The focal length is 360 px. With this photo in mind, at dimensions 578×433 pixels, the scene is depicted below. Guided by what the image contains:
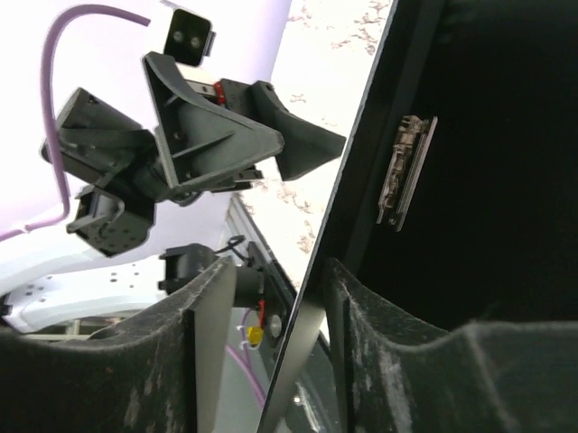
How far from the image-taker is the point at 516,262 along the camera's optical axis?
0.651ft

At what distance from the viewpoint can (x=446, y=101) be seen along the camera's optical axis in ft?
0.79

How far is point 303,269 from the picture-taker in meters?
0.45

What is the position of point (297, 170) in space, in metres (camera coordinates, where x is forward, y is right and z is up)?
(0.324, 0.005, 0.044)

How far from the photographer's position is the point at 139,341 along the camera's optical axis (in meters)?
0.06

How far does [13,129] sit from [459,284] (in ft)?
2.37

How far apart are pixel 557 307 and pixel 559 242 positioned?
0.111 ft

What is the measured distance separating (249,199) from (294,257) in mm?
232

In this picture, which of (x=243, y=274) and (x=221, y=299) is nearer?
(x=221, y=299)

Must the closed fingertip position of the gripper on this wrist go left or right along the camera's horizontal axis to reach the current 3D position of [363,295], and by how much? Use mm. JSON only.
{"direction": "right", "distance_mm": 26}

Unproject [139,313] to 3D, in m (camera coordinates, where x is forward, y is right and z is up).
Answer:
(0.087, -0.038, -0.023)

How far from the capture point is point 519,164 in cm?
20.3

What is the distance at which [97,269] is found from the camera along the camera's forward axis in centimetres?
49.8

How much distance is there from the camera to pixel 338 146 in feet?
0.97

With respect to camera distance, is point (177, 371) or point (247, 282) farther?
point (247, 282)

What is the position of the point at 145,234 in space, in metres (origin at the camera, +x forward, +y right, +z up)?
(0.377, -0.156, -0.017)

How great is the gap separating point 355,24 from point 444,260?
1.054ft

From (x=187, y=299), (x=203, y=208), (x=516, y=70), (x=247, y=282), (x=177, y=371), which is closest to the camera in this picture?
(x=177, y=371)

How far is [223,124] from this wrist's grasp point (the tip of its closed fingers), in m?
0.12

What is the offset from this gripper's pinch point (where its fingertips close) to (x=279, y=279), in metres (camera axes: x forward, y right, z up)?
(0.362, -0.012, -0.067)

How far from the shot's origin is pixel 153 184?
0.34 metres

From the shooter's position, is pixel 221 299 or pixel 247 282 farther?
pixel 247 282

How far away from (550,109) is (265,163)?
1.548 feet

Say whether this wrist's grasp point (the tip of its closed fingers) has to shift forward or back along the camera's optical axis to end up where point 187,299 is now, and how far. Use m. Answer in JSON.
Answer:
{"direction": "back", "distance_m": 0.052}

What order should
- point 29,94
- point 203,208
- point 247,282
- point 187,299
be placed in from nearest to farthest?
point 187,299
point 247,282
point 29,94
point 203,208

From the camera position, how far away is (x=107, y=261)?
0.55m

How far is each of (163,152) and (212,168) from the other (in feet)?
0.12
